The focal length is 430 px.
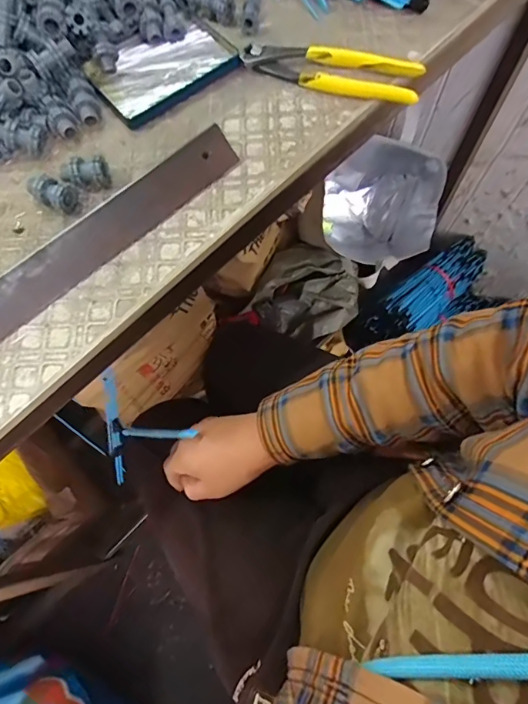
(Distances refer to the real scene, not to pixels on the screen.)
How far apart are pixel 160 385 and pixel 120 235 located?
656 mm

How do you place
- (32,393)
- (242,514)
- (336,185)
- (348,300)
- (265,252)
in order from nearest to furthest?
(32,393) < (242,514) < (265,252) < (348,300) < (336,185)

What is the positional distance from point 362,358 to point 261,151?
0.662 feet

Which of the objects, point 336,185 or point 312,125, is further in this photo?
point 336,185

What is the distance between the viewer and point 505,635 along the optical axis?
17.2cm

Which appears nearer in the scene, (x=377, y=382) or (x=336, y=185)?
(x=377, y=382)

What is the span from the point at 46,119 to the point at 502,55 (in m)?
0.698

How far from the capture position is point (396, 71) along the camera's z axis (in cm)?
40.3

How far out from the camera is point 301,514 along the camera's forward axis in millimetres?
428

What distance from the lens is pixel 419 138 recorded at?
909 mm

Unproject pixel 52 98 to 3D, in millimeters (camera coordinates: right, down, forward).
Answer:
(-187, -224, 387)

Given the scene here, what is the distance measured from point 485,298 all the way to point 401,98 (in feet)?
2.689

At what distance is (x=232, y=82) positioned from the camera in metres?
0.410

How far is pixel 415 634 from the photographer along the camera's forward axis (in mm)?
197

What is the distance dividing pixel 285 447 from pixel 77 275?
0.719ft

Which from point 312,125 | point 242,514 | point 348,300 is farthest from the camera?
point 348,300

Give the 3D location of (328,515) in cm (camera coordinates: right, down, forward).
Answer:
(6.3, 16.0, 42.5)

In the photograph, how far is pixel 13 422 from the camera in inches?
12.08

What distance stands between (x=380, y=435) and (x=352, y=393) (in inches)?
1.55

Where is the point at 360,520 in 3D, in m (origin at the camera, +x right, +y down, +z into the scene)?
(0.092, 0.160, 0.411)

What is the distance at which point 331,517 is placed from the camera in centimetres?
42.4

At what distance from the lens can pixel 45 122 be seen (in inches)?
14.99

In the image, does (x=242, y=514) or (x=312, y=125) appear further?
(x=242, y=514)
